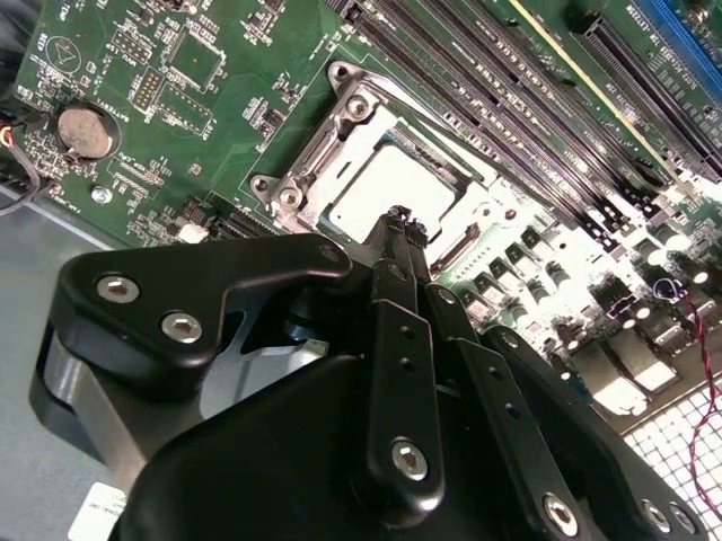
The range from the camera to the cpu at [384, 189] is 18 cm.
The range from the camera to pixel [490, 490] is 7 cm.
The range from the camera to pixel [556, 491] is 7 cm.
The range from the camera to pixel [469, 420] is 8 cm.
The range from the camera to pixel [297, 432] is 7 cm.
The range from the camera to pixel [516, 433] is 8 cm.
